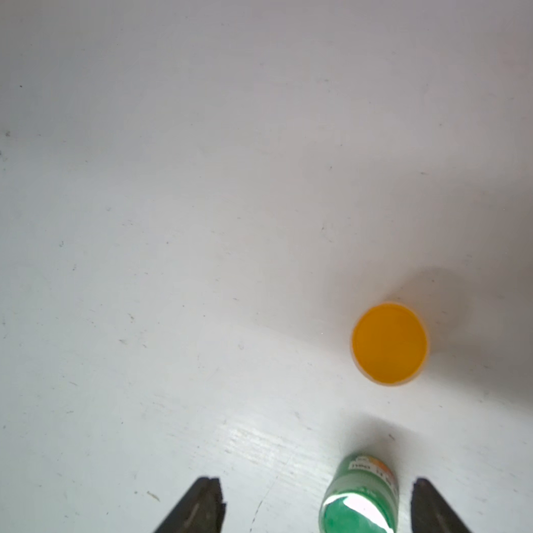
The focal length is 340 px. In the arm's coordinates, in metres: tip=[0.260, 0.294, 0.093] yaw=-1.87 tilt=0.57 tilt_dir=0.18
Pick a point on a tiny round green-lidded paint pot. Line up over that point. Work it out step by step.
Tiny round green-lidded paint pot: at (358, 512)
Spot straight below the gripper: (354, 412)
Offset right in the image ≈ 0.007 m
Offset up in the image ≈ -0.029 m
Image right, in the arm's axes = (cos(yaw), sin(yaw)) = (cos(-1.87), sin(-1.87)) = (-0.295, -0.956)
Image up, in the arm's axes = (-sin(yaw), cos(yaw)) = (0.956, -0.295)
Move = offset right × image right + offset up × image up = 0.007 × (-0.295, -0.956) + (-0.029) × (0.956, -0.295) = (-0.030, 0.002) m
New position = tip + move = (0.260, 0.294) + (-0.030, 0.002) = (0.230, 0.296) m
Distance to move = √((-0.030)² + 0.002²) = 0.030 m
Lined up to begin with (within 0.02 m)? 0.030 ≥ 0.02, so no
